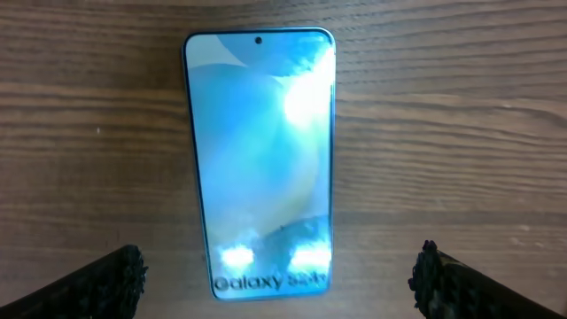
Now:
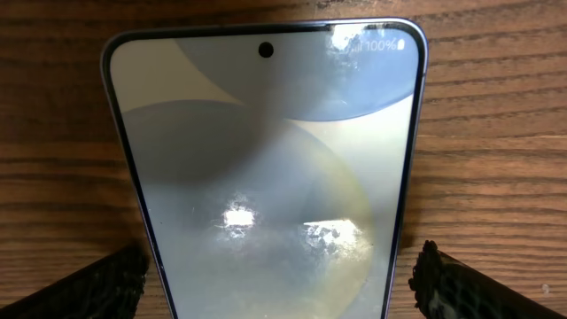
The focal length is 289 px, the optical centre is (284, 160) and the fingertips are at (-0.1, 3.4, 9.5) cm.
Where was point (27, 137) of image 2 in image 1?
[133, 86]
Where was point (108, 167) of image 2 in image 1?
[175, 105]
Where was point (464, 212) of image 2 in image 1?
[375, 142]
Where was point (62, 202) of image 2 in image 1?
[146, 126]
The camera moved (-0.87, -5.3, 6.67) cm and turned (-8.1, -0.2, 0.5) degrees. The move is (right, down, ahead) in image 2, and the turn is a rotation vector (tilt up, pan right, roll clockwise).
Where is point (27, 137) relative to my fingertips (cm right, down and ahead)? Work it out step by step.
Same point in image 1: (133, 86)
Lens distortion: small
Corrected for the turn = (133, 86) rotated by (8.1, 0.2, -0.5) degrees = (126, 42)
Parallax in x = 126 - 27 = 99 px
Pixels from centre = 126 - 284 = -158 px
Depth = (focal length × move right - pixels from centre × move ahead) / parallax = (289 × (-0.87) - (-158) × 6.67) / 99 = (-251.43 - (-1053.86)) / 99 = 802.43 / 99 = 8.1 cm
Right of the camera = (x - centre x) × depth / focal length = (27 - 284) × 8.1 / 289 = -7.2 cm
Down from the camera = (y - centre y) × depth / focal length = (137 - 160) × 8.1 / 289 = -0.6 cm
From the fingertips = (right, down, depth) - fingertips = (-7.2, -0.6, 8.1) - (-0.1, 3.4, 9.5) = (-7.1, -4.0, -1.4) cm
Is that point where the fingertips would close? no
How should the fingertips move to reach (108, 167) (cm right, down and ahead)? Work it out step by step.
Same point in image 1: (175, 105)
Lens distortion: small
Corrected for the turn = (175, 105) rotated by (8.1, 0.2, -0.5) degrees = (171, 62)
Parallax in y = 62 - 167 = -105 px
Pixels from centre = 62 - 160 = -98 px
Depth = (focal length × move down - pixels from centre × move ahead) / parallax = (289 × (-5.3) - (-98) × 6.67) / (-105) = (-1531.7 - (-653.66)) / (-105) = -878.04 / (-105) = 8.4 cm
Right of the camera = (x - centre x) × depth / focal length = (108 - 284) × 8.4 / 289 = -5.1 cm
Down from the camera = (y - centre y) × depth / focal length = (167 - 160) × 8.4 / 289 = 0.2 cm
From the fingertips = (right, down, depth) - fingertips = (-5.1, 0.2, 8.4) - (-0.1, 3.4, 9.5) = (-5.0, -3.2, -1.1) cm
Is that point where the fingertips would close? no
